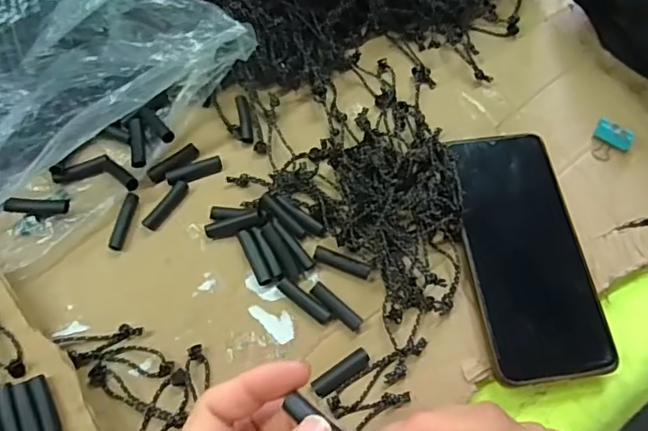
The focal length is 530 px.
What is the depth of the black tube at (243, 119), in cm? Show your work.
Edge pixels: (242, 95), (247, 144)
Physical size across the view: about 3.6 cm
Apparent size = sqrt((247 - 242)^2 + (144 - 95)^2) = 49 px
Distance from the camera = focal length * physical size / apparent size = 530 * 3.6 / 49 = 38.9 cm
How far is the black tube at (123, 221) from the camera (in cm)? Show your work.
Edge pixels: (134, 192), (113, 250)
Physical size across the view: about 4.0 cm
Apparent size = sqrt((134 - 113)^2 + (250 - 192)^2) = 62 px
Distance from the camera = focal length * physical size / apparent size = 530 * 4.0 / 62 = 34.2 cm
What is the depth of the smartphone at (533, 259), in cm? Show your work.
Edge pixels: (501, 135), (559, 380)
Physical size across the view: about 16.4 cm
Apparent size = sqrt((559 - 501)^2 + (380 - 135)^2) = 252 px
Distance from the camera = focal length * physical size / apparent size = 530 * 16.4 / 252 = 34.5 cm
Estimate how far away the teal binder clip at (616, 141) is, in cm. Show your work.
Edge pixels: (592, 137), (635, 137)
Physical size across the view: about 3.2 cm
Apparent size = 635 - 592 = 43 px
Distance from the camera = focal length * physical size / apparent size = 530 * 3.2 / 43 = 39.4 cm
